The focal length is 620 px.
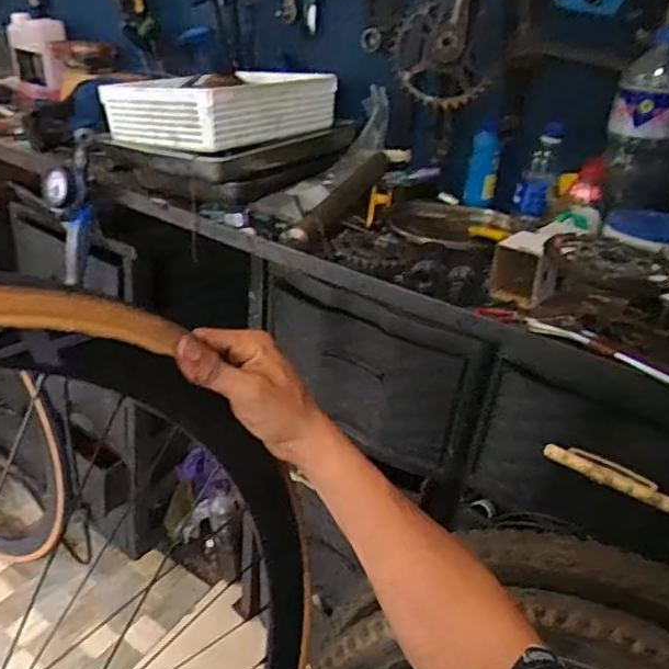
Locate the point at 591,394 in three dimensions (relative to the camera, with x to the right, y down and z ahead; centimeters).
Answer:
(29.4, 6.9, 70.7)

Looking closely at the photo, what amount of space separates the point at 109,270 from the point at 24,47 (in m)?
0.70

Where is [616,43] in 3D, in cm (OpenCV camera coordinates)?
(38.9, -40.0, 87.2)

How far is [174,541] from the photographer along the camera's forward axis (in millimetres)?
1411

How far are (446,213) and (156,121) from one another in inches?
19.51

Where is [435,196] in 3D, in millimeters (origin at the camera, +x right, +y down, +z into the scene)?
(178, -241, 1095)

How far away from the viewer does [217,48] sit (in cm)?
122.6

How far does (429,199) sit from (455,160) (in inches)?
3.17

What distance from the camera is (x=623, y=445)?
73.6 cm

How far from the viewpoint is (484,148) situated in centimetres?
100.2

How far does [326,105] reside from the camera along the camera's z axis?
3.527 ft

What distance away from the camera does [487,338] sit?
2.374 feet

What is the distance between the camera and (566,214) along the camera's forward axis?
866mm

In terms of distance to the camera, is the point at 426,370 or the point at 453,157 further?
the point at 453,157

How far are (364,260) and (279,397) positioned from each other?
14.50 inches

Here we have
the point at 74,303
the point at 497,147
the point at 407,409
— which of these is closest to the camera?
the point at 74,303

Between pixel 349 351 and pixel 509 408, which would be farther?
pixel 349 351

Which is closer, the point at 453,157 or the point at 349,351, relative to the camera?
the point at 349,351

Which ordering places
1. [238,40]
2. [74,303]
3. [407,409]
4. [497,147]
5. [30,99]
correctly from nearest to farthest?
[74,303]
[407,409]
[497,147]
[238,40]
[30,99]

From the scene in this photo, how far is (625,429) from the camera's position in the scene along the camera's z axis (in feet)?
2.33

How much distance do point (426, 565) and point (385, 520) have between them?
0.138 ft

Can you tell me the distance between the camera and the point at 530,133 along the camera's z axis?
962 mm

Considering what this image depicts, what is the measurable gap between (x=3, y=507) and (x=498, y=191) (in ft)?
4.13
